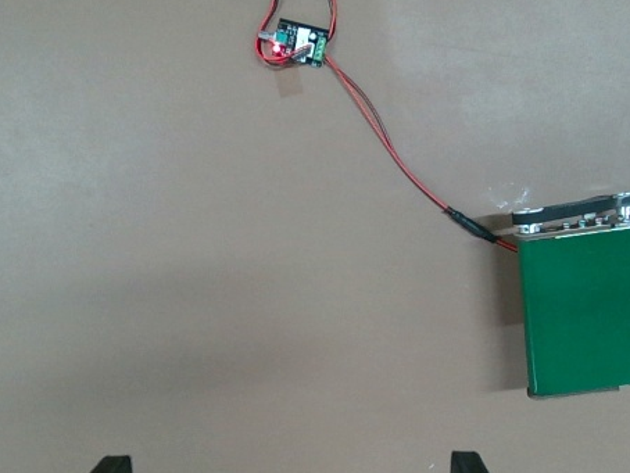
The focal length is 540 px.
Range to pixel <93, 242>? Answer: 56.7 centimetres
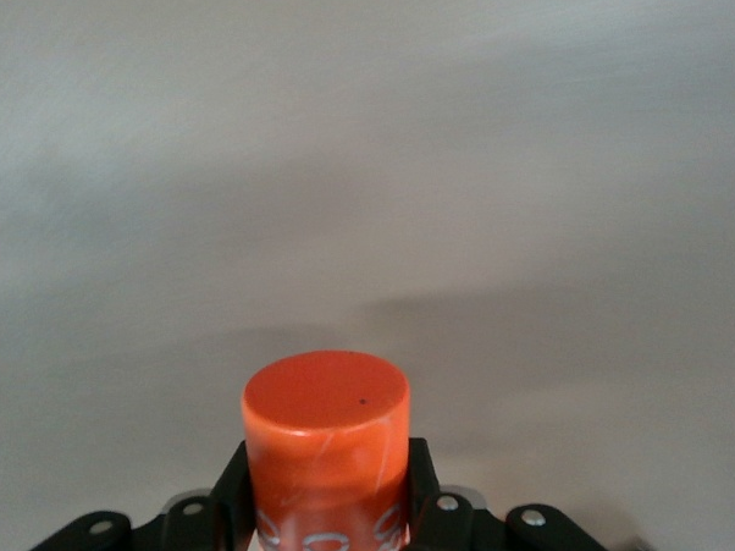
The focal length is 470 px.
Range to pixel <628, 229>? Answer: 18.2 centimetres
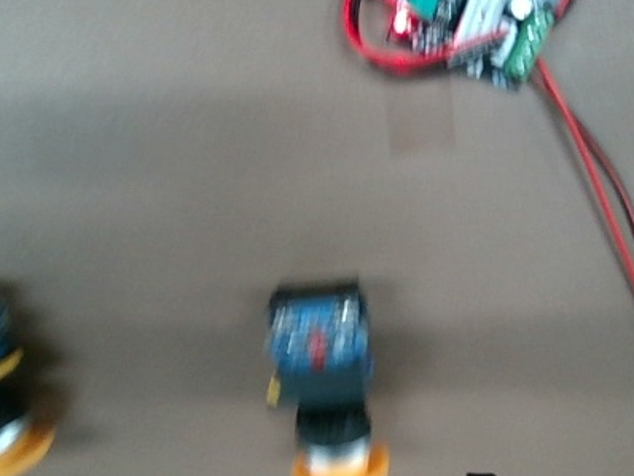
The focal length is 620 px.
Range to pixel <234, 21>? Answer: 21.8 centimetres
